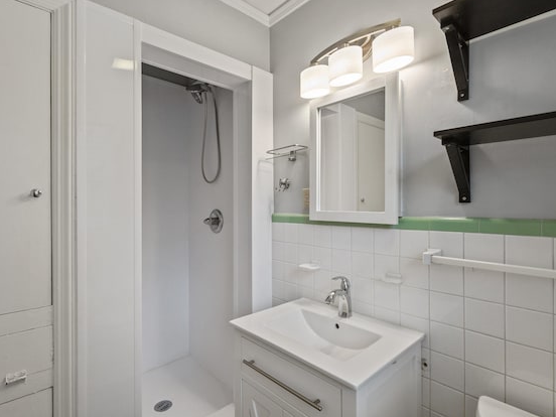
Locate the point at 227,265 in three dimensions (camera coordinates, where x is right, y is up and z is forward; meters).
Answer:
(-0.36, -0.40, 2.02)

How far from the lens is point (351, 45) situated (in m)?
1.32

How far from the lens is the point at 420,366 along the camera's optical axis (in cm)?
115

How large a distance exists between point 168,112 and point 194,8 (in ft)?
3.35

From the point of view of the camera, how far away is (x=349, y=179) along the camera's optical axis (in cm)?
140

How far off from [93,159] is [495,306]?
1.56 m

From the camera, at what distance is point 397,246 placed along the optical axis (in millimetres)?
1226

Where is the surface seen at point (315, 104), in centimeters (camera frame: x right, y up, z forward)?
(19, 54, 150)

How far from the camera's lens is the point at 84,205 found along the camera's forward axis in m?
1.09

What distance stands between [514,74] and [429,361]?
1062mm

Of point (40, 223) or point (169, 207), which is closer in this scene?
point (40, 223)

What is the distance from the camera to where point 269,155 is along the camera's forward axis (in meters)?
1.77

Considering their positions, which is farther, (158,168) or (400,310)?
(158,168)

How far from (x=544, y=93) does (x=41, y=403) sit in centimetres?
200

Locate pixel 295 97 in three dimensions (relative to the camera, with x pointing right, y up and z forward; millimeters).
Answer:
(100, 650, 1671)

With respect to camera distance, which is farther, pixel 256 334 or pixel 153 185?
pixel 153 185

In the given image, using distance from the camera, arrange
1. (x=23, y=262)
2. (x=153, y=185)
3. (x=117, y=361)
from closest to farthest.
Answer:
(x=23, y=262) < (x=117, y=361) < (x=153, y=185)

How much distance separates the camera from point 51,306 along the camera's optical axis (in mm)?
1065

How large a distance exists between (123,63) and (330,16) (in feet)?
3.44

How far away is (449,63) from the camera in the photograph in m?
1.07

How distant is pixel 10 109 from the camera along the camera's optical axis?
967mm

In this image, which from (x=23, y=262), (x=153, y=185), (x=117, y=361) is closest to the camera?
(x=23, y=262)

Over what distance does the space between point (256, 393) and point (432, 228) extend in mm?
984
